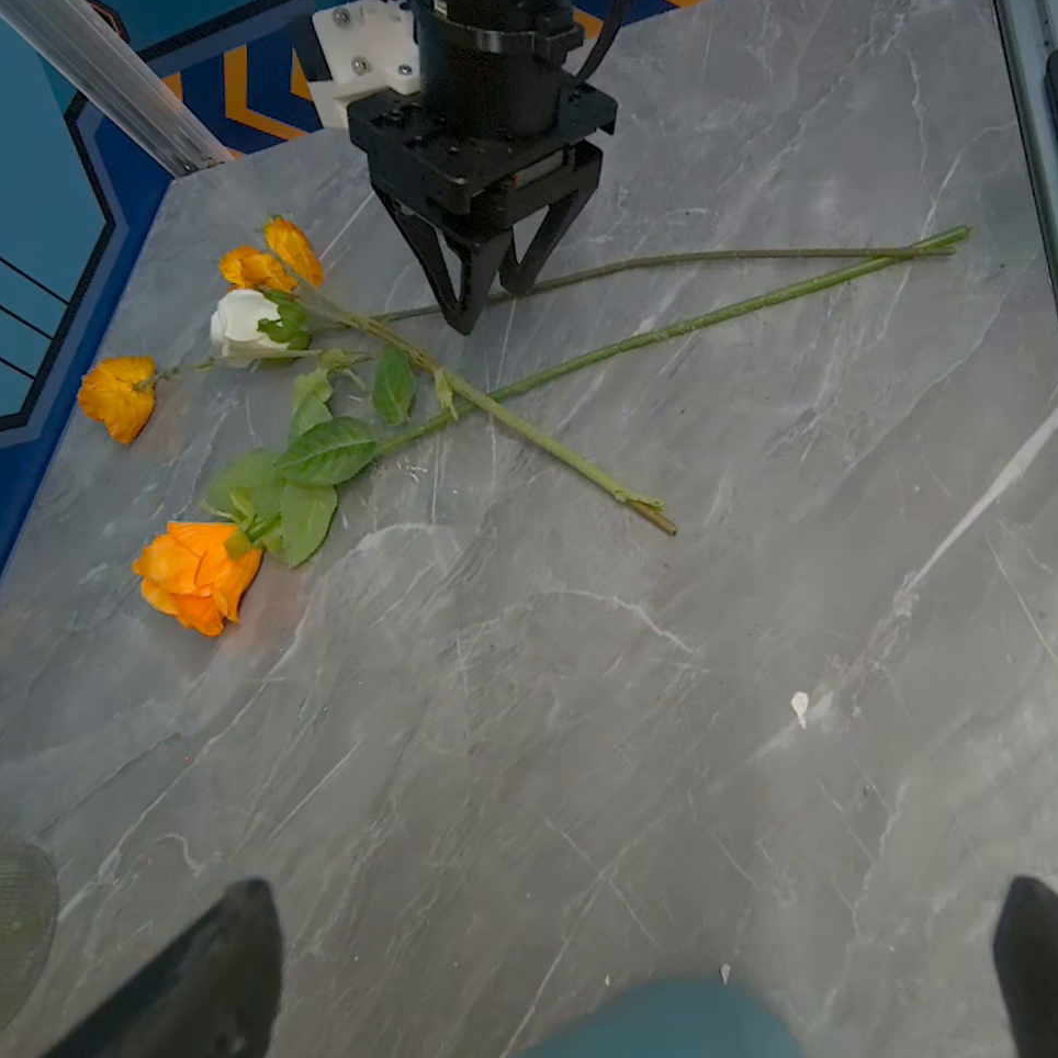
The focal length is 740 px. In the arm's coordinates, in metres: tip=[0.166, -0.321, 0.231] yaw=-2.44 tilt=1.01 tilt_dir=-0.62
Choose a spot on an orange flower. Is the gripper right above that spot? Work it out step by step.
Orange flower: at (194, 580)
Spot straight below the gripper: (845, 928)
Error right in the image ≈ -0.328 m
Error up in the image ≈ 0.162 m
Image right, in the arm's axes = (cos(yaw), sin(yaw)) = (cos(-2.44), sin(-2.44)) = (-0.764, -0.645)
Image up, in the arm's axes = (-sin(yaw), cos(yaw)) = (0.645, -0.764)
Move = error right × image right + error up × image up = -0.328 × (-0.764, -0.645) + 0.162 × (0.645, -0.764) = (0.355, 0.088) m
Target = tip + move = (0.166, -0.321) + (0.355, 0.088) = (0.521, -0.233) m
Distance to move = √(0.355² + 0.088²) = 0.366 m
Lined up (within 0.02 m)? 0.366 ≥ 0.02, so no
